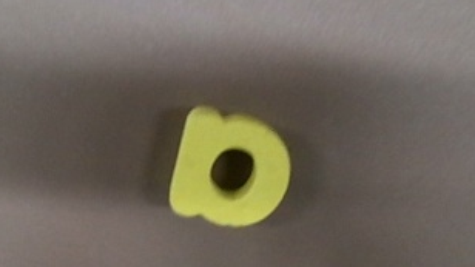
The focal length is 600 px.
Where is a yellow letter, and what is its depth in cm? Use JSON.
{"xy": [236, 141], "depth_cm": 13.0}
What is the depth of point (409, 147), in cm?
13.8
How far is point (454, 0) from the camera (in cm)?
12.7
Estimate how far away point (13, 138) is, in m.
0.135
